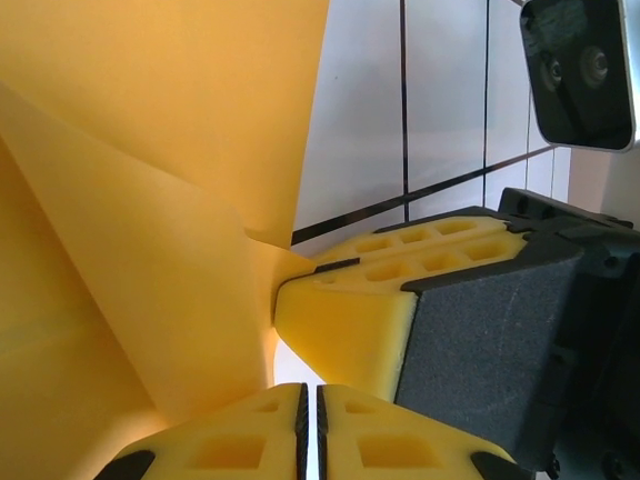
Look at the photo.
> distance from camera to the point at column 26, row 455?
The point at column 26, row 455 has a depth from the camera of 7.6 centimetres.
> How do the point at column 140, row 350 and the dark box at pixel column 579, row 66 compare, which is closer to the camera?
In this photo, of the point at column 140, row 350 and the dark box at pixel column 579, row 66, the one closer to the camera is the point at column 140, row 350.
> From the camera, how far is the point at column 145, row 92?
The point at column 145, row 92 is at a depth of 8.7 centimetres.
> What distance is there between the dark box at pixel column 579, row 66 and the point at column 112, row 65?
Straight-line distance, the dark box at pixel column 579, row 66 to the point at column 112, row 65: 11.1 centimetres.
> Depth estimate for the point at column 112, row 65, please.
The point at column 112, row 65 sits 8.2 centimetres from the camera.
> camera to the point at column 1, row 32 longer than camera to the point at column 470, row 411? (yes/no)
No
